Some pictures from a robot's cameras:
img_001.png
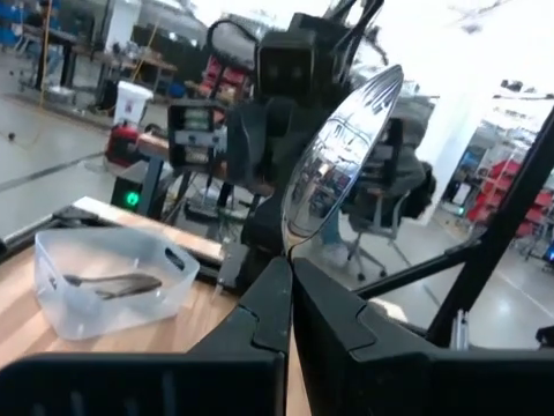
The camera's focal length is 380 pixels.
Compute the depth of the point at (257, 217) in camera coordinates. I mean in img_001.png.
About 0.64 m
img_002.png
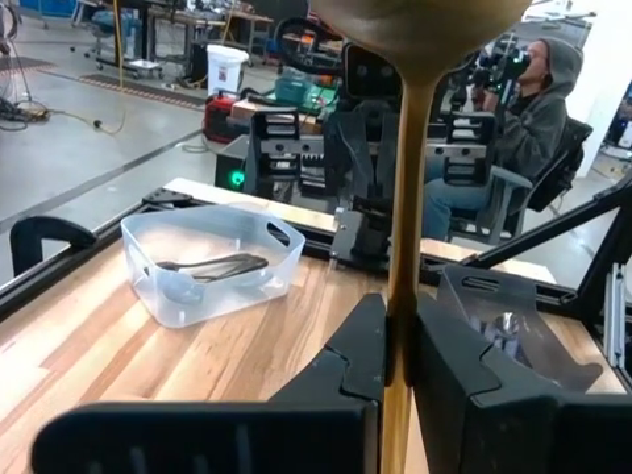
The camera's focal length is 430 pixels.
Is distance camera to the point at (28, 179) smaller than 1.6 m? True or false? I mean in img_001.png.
False
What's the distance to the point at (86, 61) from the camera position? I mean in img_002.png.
About 5.52 m
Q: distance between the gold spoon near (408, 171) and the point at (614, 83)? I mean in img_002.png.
About 5.34 m
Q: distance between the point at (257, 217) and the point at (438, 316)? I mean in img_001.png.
About 0.38 m
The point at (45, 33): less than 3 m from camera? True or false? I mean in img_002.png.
False
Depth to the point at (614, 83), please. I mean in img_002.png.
About 4.14 m
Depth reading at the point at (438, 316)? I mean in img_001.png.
About 0.70 m
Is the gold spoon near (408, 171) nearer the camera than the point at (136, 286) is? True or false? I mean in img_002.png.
True
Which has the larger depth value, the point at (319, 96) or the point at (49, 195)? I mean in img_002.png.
The point at (49, 195)
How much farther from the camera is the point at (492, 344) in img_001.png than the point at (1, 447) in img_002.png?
2.43 m
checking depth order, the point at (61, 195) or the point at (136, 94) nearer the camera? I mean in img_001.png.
The point at (61, 195)
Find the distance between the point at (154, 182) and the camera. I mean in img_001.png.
About 1.79 m
